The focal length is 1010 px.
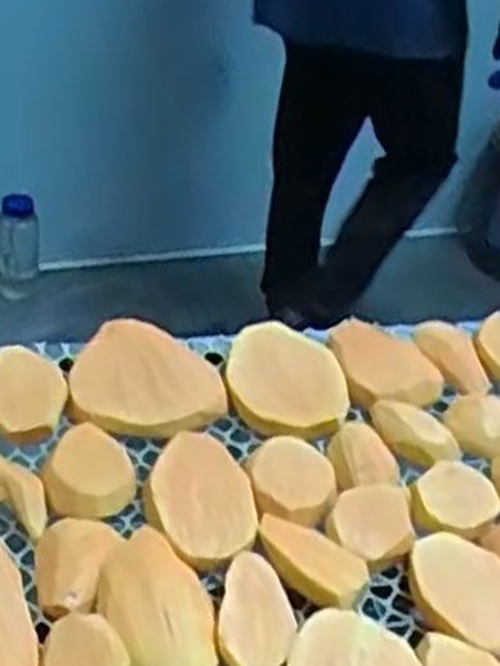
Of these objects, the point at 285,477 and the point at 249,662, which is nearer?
the point at 249,662

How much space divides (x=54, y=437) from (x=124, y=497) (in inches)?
2.93

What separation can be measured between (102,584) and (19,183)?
169.4 cm

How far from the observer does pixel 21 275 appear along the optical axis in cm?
235.2

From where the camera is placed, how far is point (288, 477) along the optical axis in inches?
27.85

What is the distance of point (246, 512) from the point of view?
2.232 ft

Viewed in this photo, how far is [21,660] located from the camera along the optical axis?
1.787ft

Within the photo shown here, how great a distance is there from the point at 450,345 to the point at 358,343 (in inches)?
2.87

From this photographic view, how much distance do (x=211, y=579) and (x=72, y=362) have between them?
8.29 inches

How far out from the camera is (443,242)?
9.097 feet

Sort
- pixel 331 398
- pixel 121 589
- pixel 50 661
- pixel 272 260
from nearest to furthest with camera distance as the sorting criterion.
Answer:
pixel 50 661 < pixel 121 589 < pixel 331 398 < pixel 272 260

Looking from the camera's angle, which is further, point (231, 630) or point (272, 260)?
point (272, 260)

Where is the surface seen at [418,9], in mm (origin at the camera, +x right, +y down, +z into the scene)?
(288, -556, 1875)

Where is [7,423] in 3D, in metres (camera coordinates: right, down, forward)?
(-0.171, 0.063, 0.703)

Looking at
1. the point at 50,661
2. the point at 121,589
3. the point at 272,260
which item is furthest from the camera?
the point at 272,260

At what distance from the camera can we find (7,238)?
2263 millimetres

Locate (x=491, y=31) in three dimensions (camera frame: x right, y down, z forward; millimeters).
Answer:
(412, -513, 1867)

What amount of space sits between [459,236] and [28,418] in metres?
2.181

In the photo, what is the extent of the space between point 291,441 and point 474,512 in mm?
137

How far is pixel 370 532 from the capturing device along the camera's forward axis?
0.683 meters

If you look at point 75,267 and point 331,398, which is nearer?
point 331,398

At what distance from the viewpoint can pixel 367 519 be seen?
0.690 meters

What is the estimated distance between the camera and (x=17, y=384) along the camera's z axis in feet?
2.373
